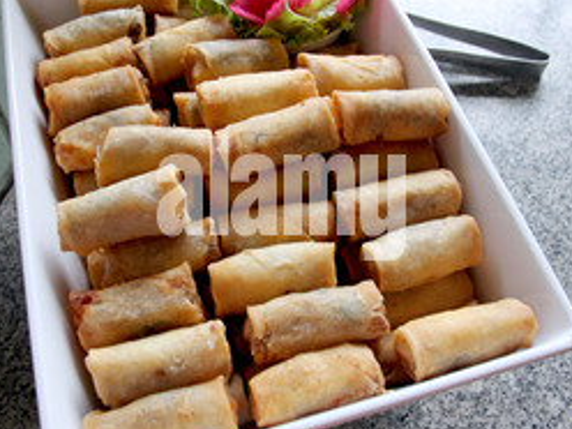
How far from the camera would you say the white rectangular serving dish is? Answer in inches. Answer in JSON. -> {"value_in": 20.4}
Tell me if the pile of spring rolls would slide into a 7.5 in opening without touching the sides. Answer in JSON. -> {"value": false}
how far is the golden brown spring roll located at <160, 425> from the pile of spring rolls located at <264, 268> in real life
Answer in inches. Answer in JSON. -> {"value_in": 4.1}
